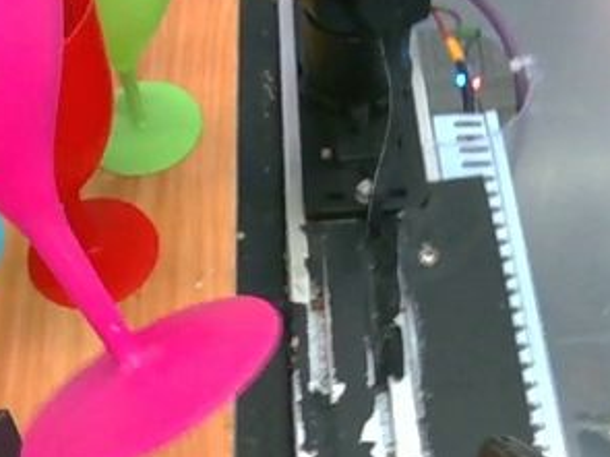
measured depth of point (600, 139) - 497 millimetres
point (542, 433) range from camera - 389 millimetres
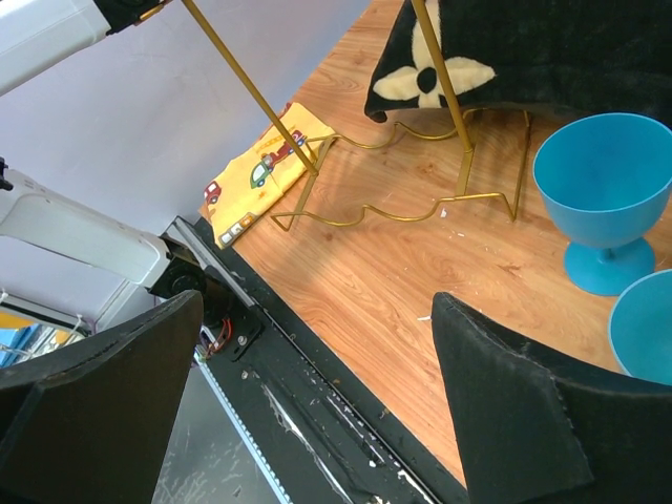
measured depth of point (473, 47) - 420 millimetres
point (357, 429) range from camera - 451 millimetres
